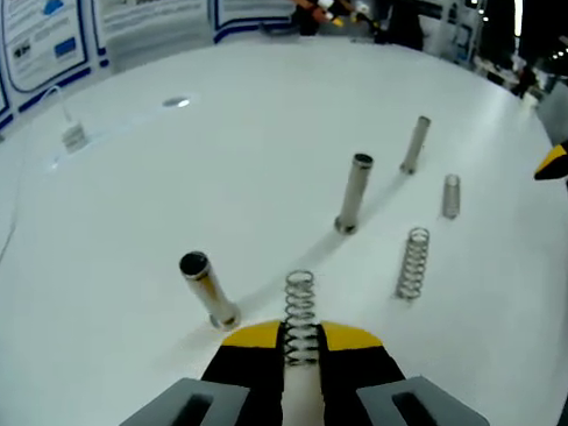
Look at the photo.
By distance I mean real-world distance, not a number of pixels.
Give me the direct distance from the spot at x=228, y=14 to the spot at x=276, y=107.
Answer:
211.1 cm
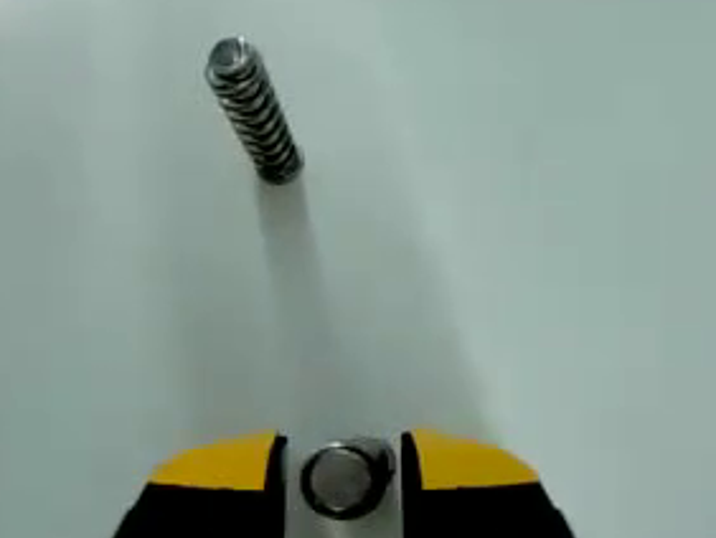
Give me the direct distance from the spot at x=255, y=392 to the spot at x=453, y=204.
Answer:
8.4 cm
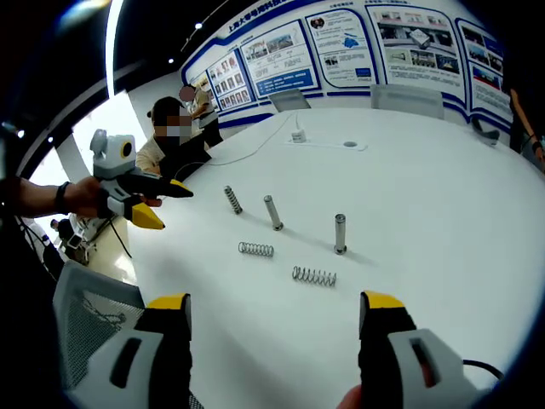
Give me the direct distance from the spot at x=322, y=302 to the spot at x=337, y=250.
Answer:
7.1 cm
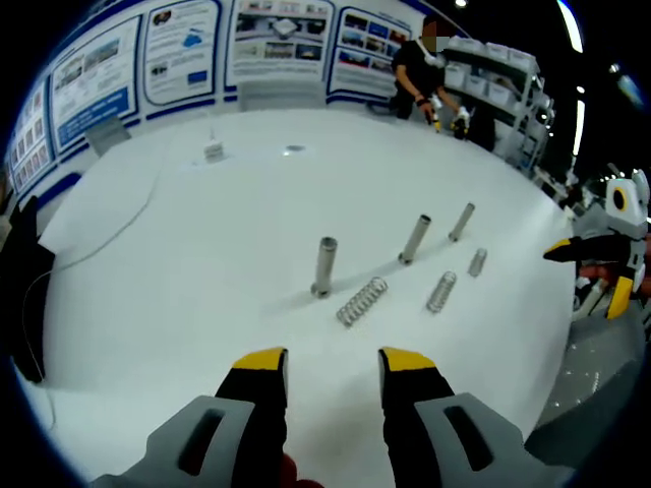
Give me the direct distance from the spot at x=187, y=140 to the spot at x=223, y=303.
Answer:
54.0 cm
